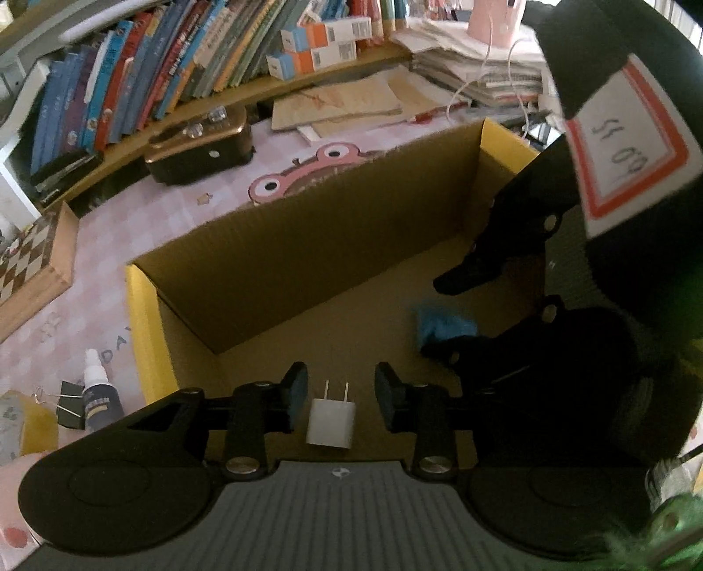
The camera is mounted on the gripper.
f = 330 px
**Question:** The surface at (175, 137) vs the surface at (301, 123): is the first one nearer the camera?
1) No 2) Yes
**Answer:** 2

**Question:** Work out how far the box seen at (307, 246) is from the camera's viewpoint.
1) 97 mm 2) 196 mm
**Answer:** 2

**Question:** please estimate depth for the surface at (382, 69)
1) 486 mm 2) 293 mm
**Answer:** 1

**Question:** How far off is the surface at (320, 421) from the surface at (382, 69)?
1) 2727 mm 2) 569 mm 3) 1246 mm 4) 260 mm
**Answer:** 2

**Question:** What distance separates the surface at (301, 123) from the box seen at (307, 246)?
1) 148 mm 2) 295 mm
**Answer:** 2

